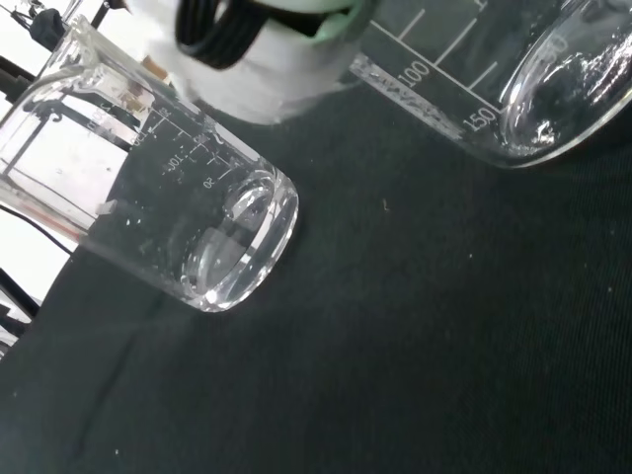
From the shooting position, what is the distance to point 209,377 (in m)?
0.21

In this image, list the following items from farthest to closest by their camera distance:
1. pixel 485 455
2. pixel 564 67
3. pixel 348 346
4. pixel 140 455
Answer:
pixel 140 455 > pixel 348 346 > pixel 564 67 > pixel 485 455

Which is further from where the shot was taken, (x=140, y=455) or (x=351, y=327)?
(x=140, y=455)

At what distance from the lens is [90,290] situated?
38.7cm

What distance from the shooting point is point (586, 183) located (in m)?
0.14

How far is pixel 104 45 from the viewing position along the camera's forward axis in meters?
0.19

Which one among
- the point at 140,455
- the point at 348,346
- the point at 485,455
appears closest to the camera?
the point at 485,455

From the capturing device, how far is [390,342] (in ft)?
0.50

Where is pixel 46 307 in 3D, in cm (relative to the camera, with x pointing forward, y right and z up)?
(44.8, -20.0, -5.1)

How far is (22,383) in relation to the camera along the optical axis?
0.38 meters

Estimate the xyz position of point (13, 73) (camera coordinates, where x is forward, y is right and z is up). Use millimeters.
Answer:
(776, -389, 210)

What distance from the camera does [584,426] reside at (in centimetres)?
10.6

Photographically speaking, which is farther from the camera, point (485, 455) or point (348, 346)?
point (348, 346)

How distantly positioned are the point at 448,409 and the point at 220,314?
0.12 meters

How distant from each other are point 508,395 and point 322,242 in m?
0.10

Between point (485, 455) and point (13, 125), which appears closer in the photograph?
point (485, 455)

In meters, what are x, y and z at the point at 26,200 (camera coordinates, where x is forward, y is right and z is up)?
(0.192, -0.092, 0.012)

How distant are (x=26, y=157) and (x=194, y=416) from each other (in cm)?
9.9

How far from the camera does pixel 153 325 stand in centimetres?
27.6

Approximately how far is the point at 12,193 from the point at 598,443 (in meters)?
0.17

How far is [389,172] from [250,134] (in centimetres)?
14.4

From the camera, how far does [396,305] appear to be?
160mm
